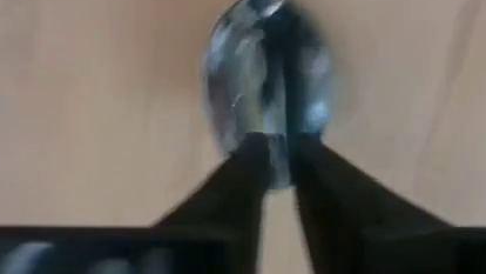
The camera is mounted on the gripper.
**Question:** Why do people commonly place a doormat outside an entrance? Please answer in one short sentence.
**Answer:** It allows visitors to wipe dirt from their shoes before entering.

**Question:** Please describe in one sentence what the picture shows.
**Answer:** The picture shows dark gripper fingers at a shiny, oval, spoon-like object above a pale, wood-like surface.

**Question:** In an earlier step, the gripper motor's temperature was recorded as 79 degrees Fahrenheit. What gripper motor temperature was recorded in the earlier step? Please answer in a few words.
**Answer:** 79 degrees Fahrenheit.

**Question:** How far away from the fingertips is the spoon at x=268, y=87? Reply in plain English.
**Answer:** Estimated at 22 millimetres.

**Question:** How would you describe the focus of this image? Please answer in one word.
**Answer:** Blurry

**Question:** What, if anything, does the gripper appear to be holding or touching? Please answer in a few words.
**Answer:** A shiny, oval, spoon-like object.

